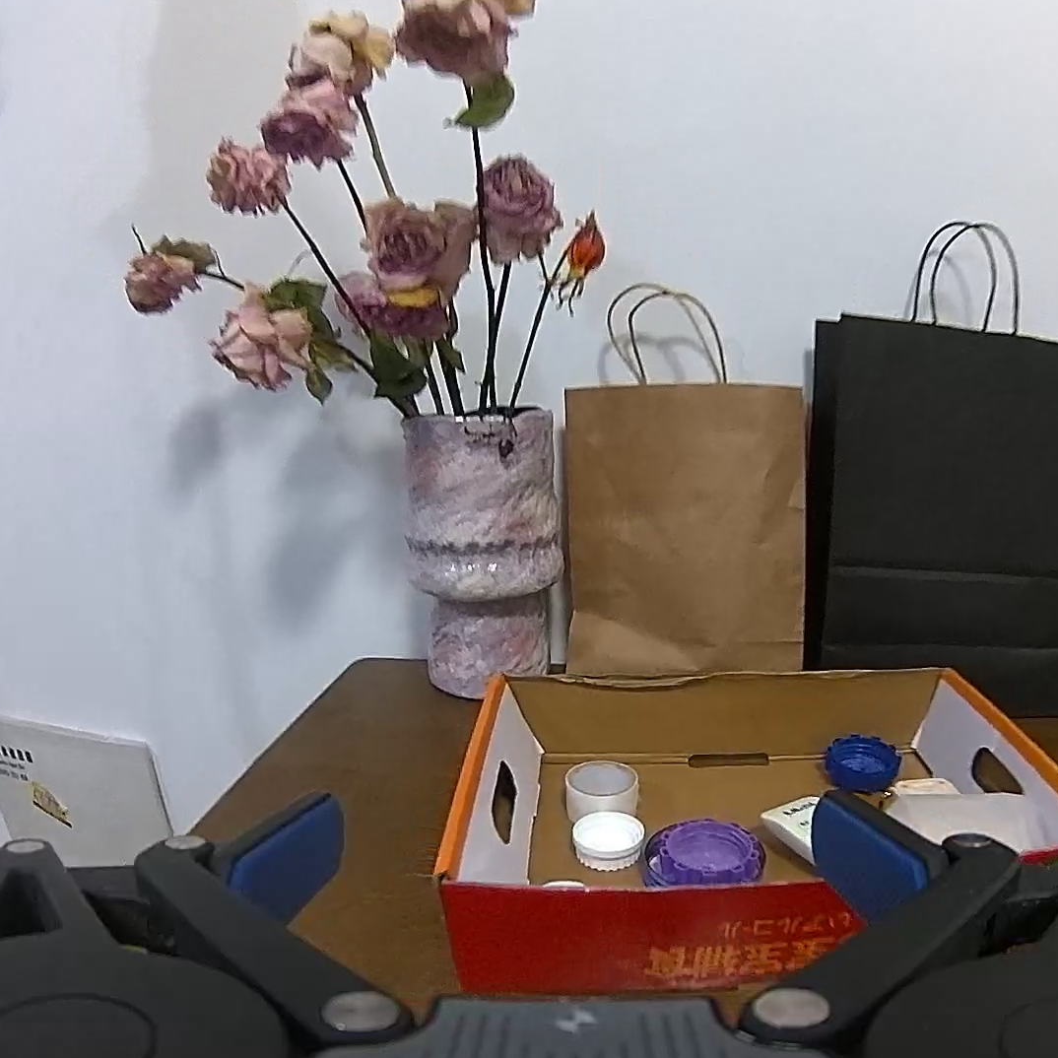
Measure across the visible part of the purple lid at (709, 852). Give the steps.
Real size ≈ 6.4 cm
Edge pixels: (644, 855), (764, 851)
Apparent size = √((764 − 644)² + (855 − 851)²) = 120 px
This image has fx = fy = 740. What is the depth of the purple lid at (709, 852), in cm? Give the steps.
Depth = focal length × real size / apparent size = 740 × 6.4 / 120 = 39.5 cm
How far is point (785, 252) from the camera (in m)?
0.572
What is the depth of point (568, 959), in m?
0.294
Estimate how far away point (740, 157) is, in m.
0.549
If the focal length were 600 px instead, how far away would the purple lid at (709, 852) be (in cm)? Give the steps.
Depth = focal length × real size / apparent size = 600 × 6.4 / 120 = 32.0 cm
